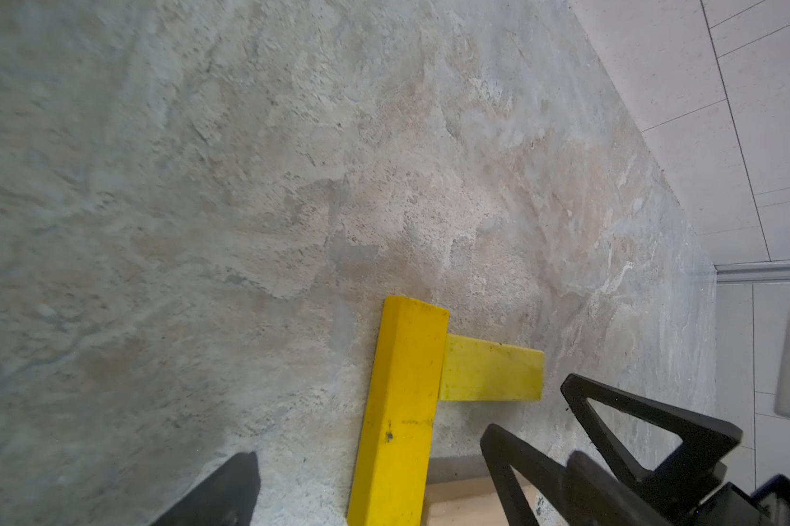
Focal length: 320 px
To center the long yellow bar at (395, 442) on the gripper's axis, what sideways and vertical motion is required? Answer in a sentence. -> In the tool frame, pointing the fingers straight at the long yellow bar at (395, 442) calls for a shift of 0.6 centimetres left and 2.4 centimetres down.
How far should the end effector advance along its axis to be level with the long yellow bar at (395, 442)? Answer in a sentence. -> The remaining forward travel before the fingers are even with the long yellow bar at (395, 442) is 2.5 centimetres.
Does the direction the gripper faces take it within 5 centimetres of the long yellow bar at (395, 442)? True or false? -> True.
